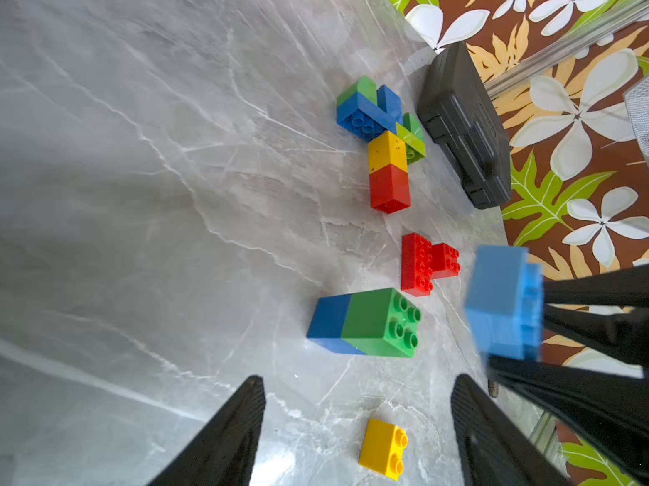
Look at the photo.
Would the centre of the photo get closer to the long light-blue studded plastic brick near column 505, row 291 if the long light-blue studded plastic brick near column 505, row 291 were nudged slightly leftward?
Yes.
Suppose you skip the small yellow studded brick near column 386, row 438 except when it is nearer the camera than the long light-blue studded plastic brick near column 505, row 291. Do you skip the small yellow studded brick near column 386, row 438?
Yes.
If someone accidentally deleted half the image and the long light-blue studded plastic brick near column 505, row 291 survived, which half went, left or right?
Left.
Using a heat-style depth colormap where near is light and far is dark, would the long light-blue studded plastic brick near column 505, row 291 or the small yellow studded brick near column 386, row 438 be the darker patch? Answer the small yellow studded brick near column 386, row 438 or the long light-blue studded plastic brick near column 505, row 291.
The small yellow studded brick.
